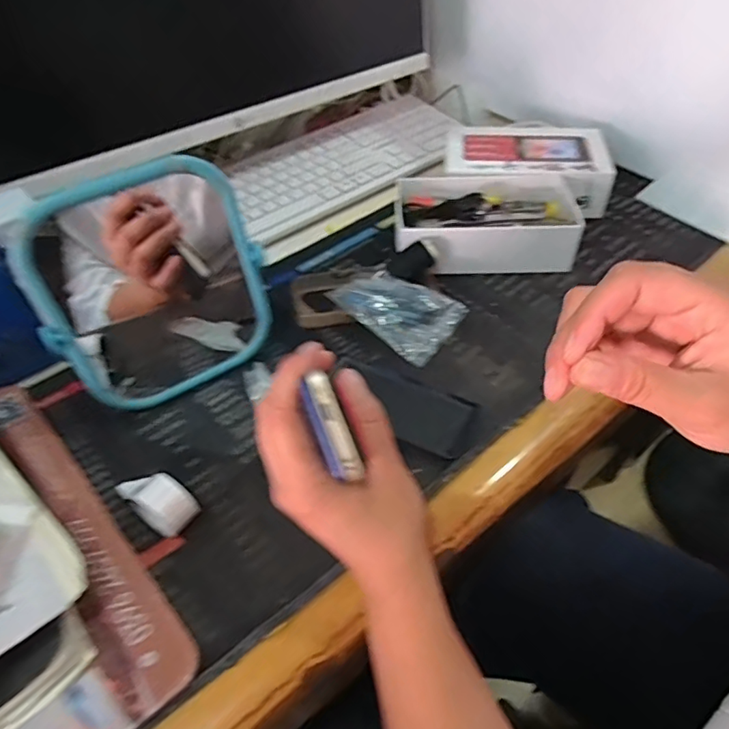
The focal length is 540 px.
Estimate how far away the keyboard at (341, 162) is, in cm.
67.0
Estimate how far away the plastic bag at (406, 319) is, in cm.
48.3
